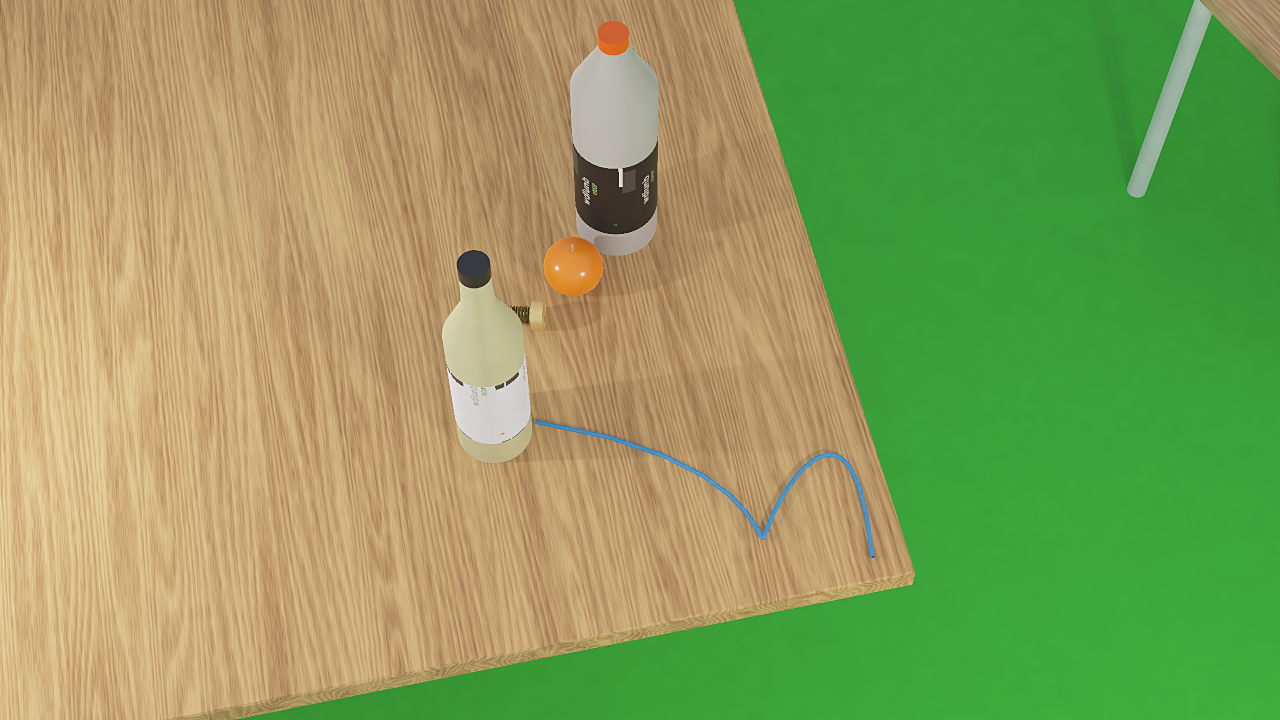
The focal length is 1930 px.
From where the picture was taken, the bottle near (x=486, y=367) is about 1.79 metres away.
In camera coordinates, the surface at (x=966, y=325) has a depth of 2.79 metres.
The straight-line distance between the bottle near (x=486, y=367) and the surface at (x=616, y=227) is 0.31 metres.
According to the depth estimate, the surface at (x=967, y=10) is 3.11 metres from the camera.
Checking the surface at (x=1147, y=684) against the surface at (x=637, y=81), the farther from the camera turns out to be the surface at (x=1147, y=684).
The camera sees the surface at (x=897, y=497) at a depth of 2.65 metres.
